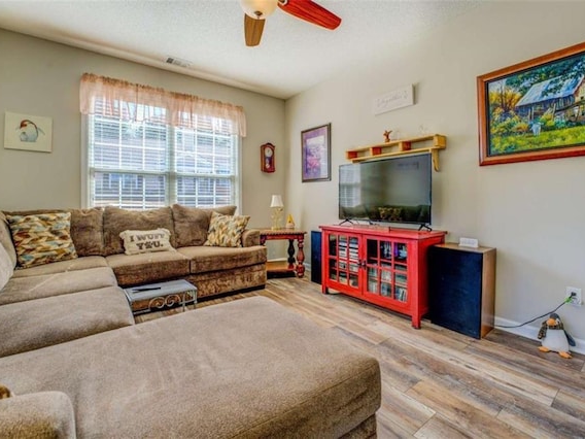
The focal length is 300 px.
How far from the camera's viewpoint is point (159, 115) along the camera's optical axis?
3.72 metres

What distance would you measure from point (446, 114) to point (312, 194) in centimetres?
207

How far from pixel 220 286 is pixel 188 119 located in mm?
2225

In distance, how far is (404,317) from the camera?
261 cm

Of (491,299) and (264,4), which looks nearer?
(264,4)

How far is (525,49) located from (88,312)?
133 inches

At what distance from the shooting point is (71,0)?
251cm

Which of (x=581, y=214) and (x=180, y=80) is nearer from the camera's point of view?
(x=581, y=214)

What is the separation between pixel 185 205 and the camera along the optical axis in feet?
13.2

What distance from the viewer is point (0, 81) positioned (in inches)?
117

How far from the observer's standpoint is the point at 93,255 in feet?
10.0

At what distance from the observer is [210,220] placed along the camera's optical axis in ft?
12.5

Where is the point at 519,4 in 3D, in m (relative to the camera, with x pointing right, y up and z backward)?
(1.73, 1.63, -2.20)

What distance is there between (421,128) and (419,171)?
51 centimetres

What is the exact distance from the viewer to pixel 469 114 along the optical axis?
2.52 metres

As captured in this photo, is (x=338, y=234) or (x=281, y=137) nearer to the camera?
(x=338, y=234)

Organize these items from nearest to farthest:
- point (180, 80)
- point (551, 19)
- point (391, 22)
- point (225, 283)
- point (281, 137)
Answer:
point (551, 19), point (391, 22), point (225, 283), point (180, 80), point (281, 137)

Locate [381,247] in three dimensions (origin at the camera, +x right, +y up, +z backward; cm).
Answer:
(83, -26, -273)

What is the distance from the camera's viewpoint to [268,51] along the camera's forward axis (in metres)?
3.23

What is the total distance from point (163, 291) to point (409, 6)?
302 centimetres

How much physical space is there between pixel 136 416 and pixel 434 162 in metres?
2.79

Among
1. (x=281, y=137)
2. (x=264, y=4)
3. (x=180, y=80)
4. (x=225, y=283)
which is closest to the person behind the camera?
(x=264, y=4)

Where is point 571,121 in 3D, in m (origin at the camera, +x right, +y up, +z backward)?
(1.91, 0.67, -1.97)
